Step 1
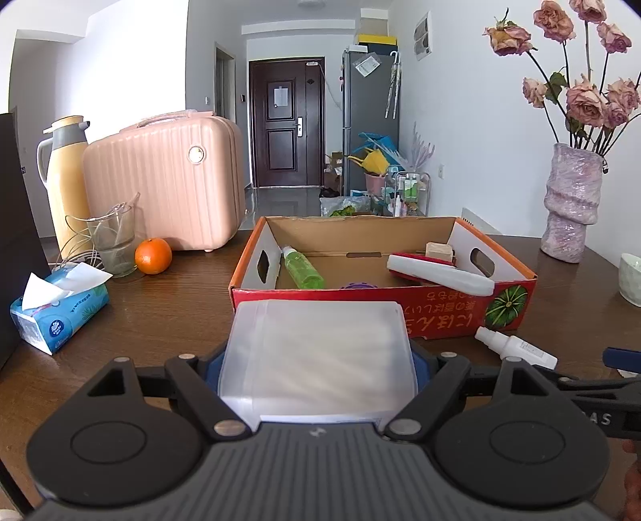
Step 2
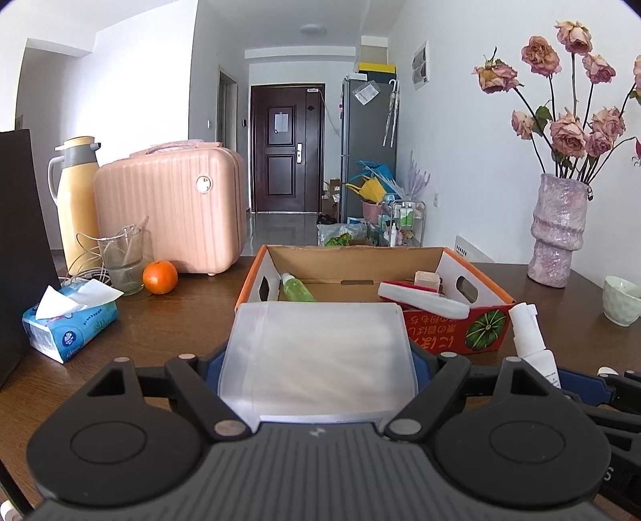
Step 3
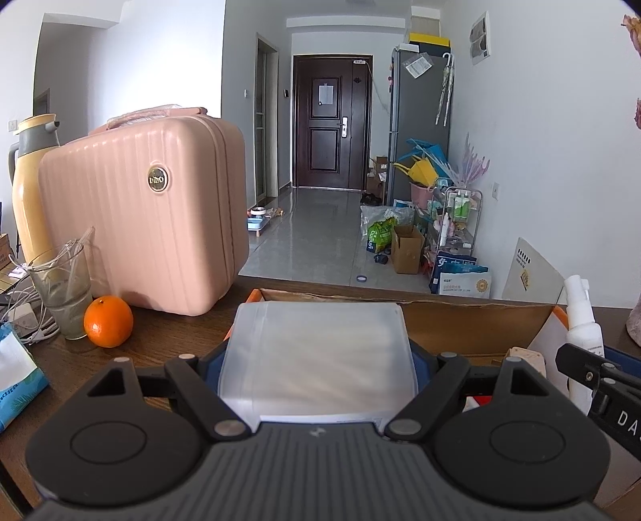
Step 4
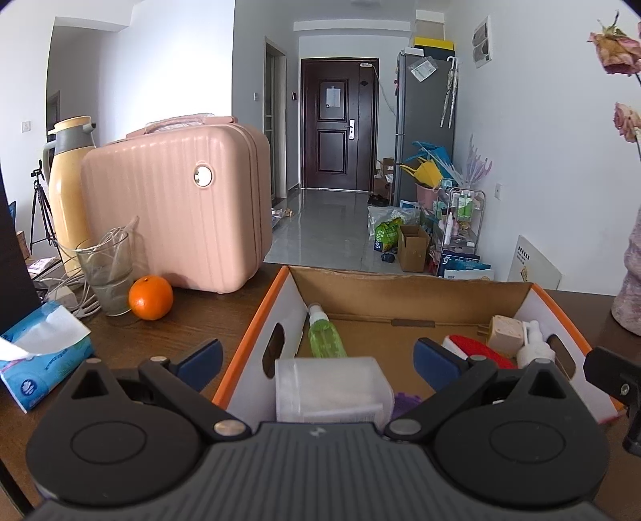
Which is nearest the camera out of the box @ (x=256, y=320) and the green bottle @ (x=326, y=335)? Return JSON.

{"value": "box"}

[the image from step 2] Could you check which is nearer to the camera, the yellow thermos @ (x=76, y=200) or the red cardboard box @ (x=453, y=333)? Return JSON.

{"value": "red cardboard box"}

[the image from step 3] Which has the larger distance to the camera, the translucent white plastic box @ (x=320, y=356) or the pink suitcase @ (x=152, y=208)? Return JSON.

{"value": "pink suitcase"}

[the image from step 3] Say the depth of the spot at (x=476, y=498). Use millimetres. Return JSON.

{"value_mm": 36}

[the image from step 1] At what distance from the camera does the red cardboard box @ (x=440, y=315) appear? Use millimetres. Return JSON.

{"value_mm": 281}

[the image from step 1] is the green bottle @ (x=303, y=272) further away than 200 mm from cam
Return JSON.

{"value": true}

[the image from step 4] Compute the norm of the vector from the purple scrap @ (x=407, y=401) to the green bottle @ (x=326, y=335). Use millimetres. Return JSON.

{"value_mm": 110}

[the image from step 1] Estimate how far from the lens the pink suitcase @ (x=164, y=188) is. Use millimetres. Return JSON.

{"value_mm": 443}

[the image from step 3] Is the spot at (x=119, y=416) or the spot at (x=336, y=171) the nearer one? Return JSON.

{"value": "spot at (x=119, y=416)"}

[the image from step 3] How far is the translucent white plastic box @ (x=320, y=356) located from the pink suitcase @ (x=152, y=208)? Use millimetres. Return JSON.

{"value_mm": 253}

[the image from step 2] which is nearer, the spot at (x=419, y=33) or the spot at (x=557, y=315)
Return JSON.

{"value": "spot at (x=557, y=315)"}

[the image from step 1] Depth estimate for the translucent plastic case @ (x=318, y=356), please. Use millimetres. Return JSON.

{"value_mm": 113}

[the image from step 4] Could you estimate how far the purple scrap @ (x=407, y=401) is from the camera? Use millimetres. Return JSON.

{"value_mm": 229}

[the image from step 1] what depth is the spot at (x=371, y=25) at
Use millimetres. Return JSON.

{"value_mm": 2674}

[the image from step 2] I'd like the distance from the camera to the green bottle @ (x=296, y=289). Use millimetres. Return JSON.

{"value_mm": 441}

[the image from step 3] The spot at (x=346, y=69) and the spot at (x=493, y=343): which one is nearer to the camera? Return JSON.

{"value": "spot at (x=493, y=343)"}

